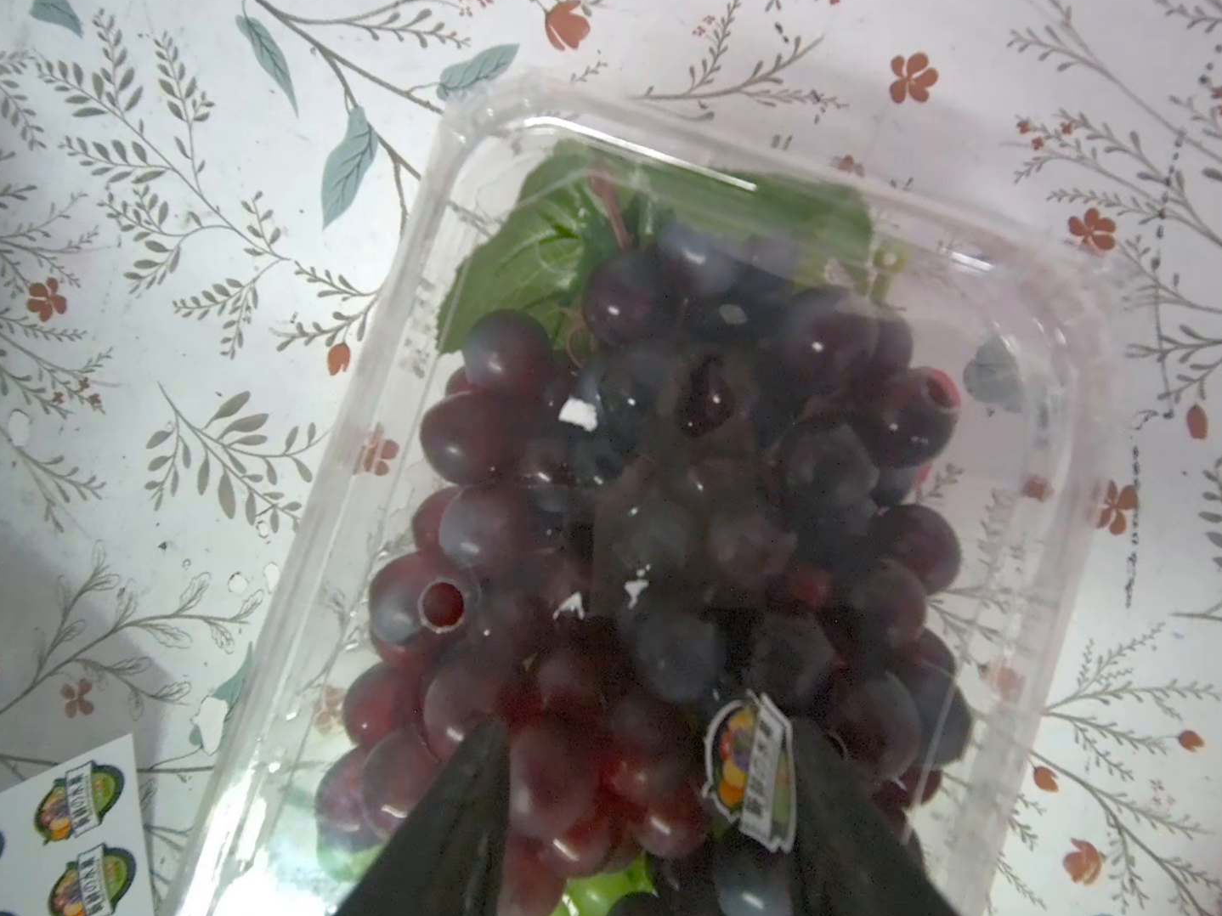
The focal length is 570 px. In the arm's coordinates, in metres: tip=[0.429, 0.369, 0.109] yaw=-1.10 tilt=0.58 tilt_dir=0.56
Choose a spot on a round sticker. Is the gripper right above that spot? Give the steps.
Round sticker: pixel (746, 768)
Where the gripper would land: (651, 723)
Offset right in the image ~ 0.018 m
Offset up in the image ~ -0.006 m
Image right, in the arm's axes = (cos(yaw), sin(yaw)) = (cos(-1.10), sin(-1.10)) = (0.454, -0.891)
Image up, in the arm's axes = (-sin(yaw), cos(yaw)) = (0.891, 0.454)
Move = offset right * image right + offset up * image up = 0.018 * (0.454, -0.891) + (-0.006) * (0.891, 0.454) = (0.003, -0.019) m
Target = tip + move = (0.429, 0.369) + (0.003, -0.019) = (0.432, 0.350) m
Length of the move = sqrt(0.003**2 + (-0.019)**2) = 0.019 m
Lined up (within 0.02 m)? 0.019 < 0.02, so yes
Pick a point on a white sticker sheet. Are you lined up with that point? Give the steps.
White sticker sheet: pixel (10, 850)
Where the gripper would land: (651, 723)
Offset right in the image ~ -0.215 m
Offset up in the image ~ -0.068 m
Image right, in the arm's axes = (cos(yaw), sin(yaw)) = (cos(-1.10), sin(-1.10)) = (0.454, -0.891)
Image up, in the arm's axes = (-sin(yaw), cos(yaw)) = (0.891, 0.454)
Move = offset right * image right + offset up * image up = -0.215 * (0.454, -0.891) + (-0.068) * (0.891, 0.454) = (-0.158, 0.161) m
Target = tip + move = (0.429, 0.369) + (-0.158, 0.161) = (0.271, 0.530) m
Length of the move = sqrt((-0.158)**2 + 0.161**2) = 0.226 m
Lined up (within 0.02 m)? 0.226 >= 0.02, so no
